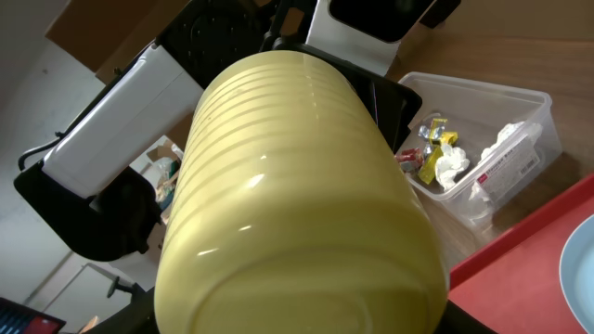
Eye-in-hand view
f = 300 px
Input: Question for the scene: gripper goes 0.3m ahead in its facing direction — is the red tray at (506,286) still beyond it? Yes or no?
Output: no
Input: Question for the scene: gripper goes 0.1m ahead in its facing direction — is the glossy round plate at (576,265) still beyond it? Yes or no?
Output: yes
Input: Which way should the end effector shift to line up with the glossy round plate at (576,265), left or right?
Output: right
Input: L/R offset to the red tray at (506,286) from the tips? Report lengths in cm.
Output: right by 24.7
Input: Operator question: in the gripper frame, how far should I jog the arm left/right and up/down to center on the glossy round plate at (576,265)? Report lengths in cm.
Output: right by 29.1, down by 15.1
